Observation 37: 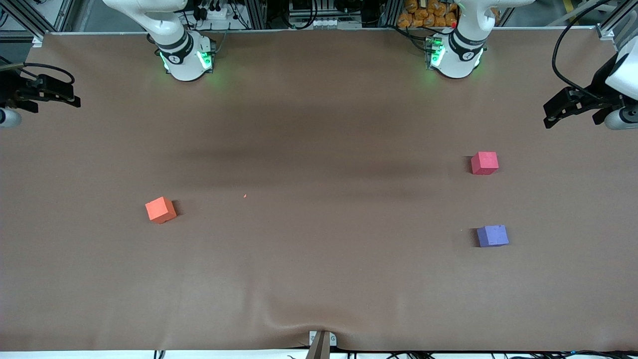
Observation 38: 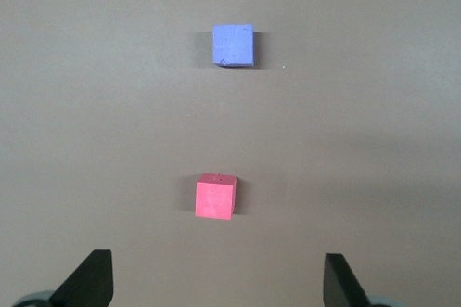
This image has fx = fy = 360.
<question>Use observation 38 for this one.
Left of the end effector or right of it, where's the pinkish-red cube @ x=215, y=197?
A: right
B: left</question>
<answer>B: left</answer>
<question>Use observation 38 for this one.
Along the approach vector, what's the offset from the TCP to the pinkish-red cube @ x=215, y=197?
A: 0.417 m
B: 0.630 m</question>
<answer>A: 0.417 m</answer>
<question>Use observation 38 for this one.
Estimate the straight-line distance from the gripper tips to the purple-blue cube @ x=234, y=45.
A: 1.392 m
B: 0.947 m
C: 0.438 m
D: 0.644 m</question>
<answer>C: 0.438 m</answer>
